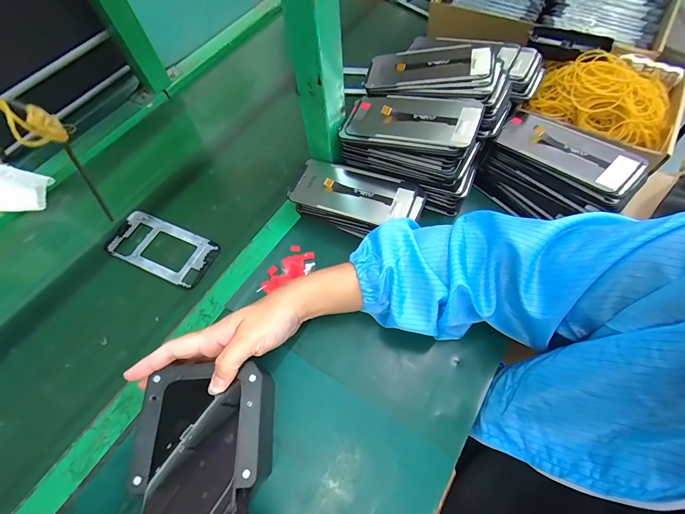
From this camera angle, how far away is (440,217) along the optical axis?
0.478 m

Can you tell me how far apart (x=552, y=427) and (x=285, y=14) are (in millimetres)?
445

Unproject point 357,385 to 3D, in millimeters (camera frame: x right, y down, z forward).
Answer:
(17, 144, 374)

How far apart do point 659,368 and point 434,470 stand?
21.9cm

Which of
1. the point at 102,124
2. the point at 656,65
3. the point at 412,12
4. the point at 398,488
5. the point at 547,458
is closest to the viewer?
the point at 547,458

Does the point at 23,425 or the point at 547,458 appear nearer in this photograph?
the point at 547,458

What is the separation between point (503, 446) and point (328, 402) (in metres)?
0.176

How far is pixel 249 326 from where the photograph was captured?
0.316m

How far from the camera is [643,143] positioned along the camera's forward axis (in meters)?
0.448

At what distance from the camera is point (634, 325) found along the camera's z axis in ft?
0.762

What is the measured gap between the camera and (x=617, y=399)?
231mm

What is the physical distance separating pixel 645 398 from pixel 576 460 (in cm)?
7.4

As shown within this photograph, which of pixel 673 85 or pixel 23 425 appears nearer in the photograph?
pixel 23 425

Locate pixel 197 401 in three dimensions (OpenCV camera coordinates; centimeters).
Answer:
(-13.7, 13.6, 31.5)

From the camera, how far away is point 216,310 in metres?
0.419

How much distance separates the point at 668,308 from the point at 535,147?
0.276 metres

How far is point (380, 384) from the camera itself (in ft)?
1.229

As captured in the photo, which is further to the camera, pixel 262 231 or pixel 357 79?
pixel 357 79

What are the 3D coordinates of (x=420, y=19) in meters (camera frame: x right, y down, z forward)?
(0.171, -0.517, 0.728)

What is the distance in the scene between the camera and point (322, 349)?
394mm

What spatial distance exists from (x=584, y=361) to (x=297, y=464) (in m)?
0.276

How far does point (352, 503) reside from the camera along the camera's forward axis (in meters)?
0.320

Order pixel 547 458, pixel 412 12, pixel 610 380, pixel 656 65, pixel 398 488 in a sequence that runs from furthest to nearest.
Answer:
1. pixel 412 12
2. pixel 656 65
3. pixel 398 488
4. pixel 547 458
5. pixel 610 380
